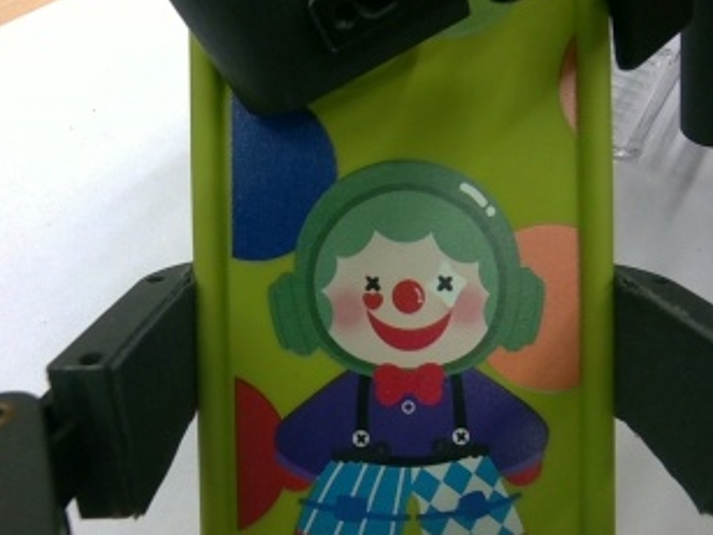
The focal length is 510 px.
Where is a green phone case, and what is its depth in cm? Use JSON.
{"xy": [402, 264], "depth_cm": 8.7}
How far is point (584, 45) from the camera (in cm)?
8.5
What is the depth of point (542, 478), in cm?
8.8
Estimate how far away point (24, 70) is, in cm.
28.8
